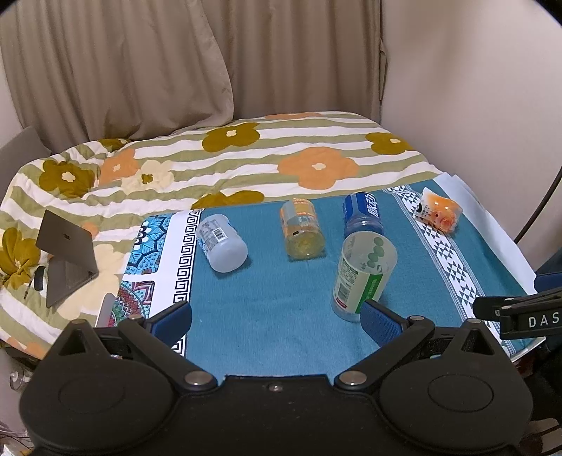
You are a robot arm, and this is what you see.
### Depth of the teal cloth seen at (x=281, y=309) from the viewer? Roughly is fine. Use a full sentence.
In this image, the depth of the teal cloth seen at (x=281, y=309) is roughly 34 cm.

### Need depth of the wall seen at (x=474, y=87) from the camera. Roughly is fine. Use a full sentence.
The depth at the wall seen at (x=474, y=87) is 64 cm.

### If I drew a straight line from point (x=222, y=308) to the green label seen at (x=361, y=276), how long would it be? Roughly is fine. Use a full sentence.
Point (x=222, y=308) and the green label seen at (x=361, y=276) sit about 19 cm from each other.

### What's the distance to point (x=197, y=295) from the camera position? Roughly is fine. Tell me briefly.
Measured from the camera, point (x=197, y=295) is 36 cm away.

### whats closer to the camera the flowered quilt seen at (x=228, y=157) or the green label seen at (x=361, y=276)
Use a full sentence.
Comparing how far the flowered quilt seen at (x=228, y=157) and the green label seen at (x=361, y=276) are from the camera, the nearer is the green label.

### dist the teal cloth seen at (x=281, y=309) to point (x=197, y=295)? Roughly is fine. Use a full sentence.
The direct distance between the teal cloth seen at (x=281, y=309) and point (x=197, y=295) works out to 12 cm.

